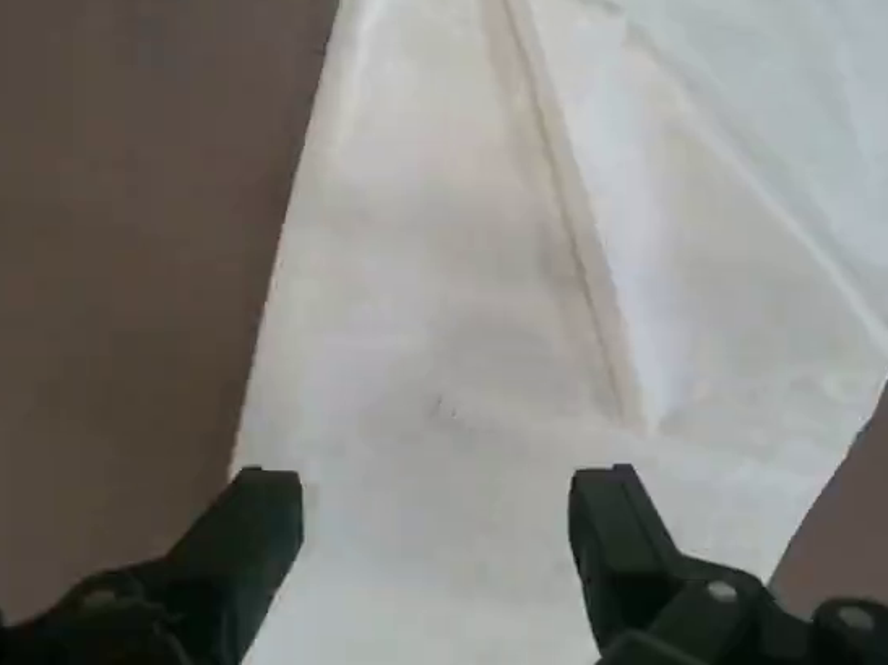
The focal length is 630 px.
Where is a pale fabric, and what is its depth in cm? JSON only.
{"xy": [643, 138], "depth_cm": 42.1}
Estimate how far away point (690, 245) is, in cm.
44.1
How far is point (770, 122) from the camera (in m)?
0.421
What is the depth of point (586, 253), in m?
0.440
